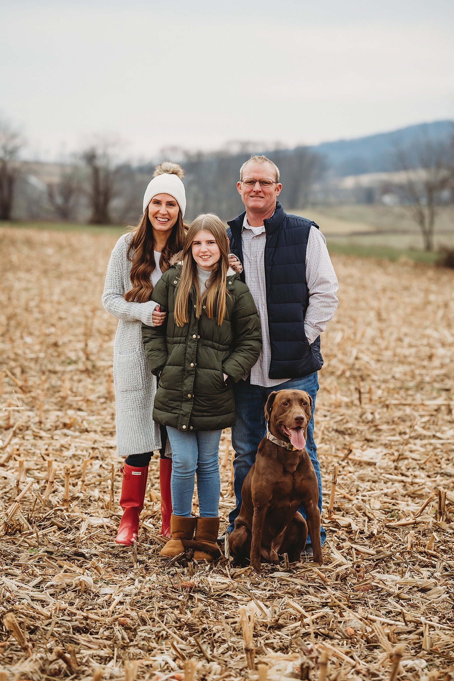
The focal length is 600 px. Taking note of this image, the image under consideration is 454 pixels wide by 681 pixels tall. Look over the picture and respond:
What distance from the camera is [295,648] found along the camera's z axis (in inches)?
123

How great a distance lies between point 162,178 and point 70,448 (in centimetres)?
327

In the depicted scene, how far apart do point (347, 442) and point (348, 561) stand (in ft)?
8.99

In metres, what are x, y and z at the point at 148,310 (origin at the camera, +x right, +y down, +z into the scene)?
(-0.53, -0.20, 4.09)

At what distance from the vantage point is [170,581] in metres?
3.74

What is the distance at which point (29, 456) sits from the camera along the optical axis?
602 centimetres

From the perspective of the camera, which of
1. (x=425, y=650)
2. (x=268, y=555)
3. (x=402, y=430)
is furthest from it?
(x=402, y=430)

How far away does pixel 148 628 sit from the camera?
3257mm

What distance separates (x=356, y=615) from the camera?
3422mm

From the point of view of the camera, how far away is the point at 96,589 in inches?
144

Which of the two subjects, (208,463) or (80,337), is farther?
(80,337)

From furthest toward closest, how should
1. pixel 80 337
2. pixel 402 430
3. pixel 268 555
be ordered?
pixel 80 337 > pixel 402 430 > pixel 268 555

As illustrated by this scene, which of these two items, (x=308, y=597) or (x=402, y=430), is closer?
(x=308, y=597)

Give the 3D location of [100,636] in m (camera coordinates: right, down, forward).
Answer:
(-0.67, 1.57, 3.18)

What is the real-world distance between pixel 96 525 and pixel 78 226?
43.2m

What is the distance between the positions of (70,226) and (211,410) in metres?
42.7

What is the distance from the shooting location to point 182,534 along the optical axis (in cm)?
412

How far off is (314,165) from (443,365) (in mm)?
60856

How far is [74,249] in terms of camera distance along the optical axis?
1024 inches

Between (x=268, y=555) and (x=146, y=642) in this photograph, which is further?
(x=268, y=555)

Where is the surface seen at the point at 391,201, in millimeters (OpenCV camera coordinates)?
(21828, -18436, 79869)

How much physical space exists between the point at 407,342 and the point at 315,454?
842 centimetres

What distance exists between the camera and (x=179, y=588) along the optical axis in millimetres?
3636
